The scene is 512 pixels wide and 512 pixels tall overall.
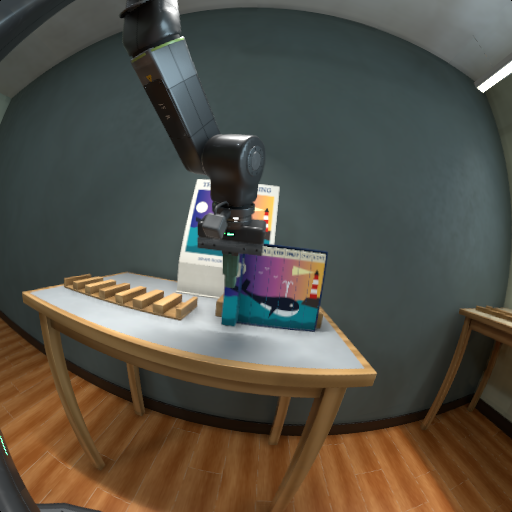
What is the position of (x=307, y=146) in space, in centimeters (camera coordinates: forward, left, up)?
(81.3, -21.5, 45.7)

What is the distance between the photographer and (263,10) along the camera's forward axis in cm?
77.2

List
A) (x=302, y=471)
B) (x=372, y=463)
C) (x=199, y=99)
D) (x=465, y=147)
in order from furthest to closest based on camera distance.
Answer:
(x=465, y=147) → (x=372, y=463) → (x=302, y=471) → (x=199, y=99)

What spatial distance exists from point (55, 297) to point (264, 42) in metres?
1.461

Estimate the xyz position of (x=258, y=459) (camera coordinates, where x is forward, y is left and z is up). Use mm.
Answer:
(693, -12, -938)

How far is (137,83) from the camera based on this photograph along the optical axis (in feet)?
2.746

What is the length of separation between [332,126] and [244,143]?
2.530 feet

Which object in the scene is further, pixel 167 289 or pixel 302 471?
pixel 167 289

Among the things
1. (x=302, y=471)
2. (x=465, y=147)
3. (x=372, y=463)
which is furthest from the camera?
(x=465, y=147)

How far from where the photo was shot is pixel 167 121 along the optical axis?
250 mm

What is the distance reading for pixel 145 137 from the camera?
0.847m

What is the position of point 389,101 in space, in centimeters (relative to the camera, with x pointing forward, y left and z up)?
(77.4, -69.0, 79.9)

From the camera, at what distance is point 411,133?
777 millimetres

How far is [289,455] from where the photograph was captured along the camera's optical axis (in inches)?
28.45

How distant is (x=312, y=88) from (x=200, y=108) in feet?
2.850

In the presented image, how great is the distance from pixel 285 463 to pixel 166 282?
986 millimetres

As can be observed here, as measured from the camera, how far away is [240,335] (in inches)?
16.43

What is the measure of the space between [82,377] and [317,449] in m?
1.421

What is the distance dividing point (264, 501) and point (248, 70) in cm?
191.0

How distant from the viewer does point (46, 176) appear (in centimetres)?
89.3

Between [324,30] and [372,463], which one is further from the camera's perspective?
[324,30]

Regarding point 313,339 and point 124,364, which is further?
point 124,364

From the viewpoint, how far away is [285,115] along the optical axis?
81.1cm
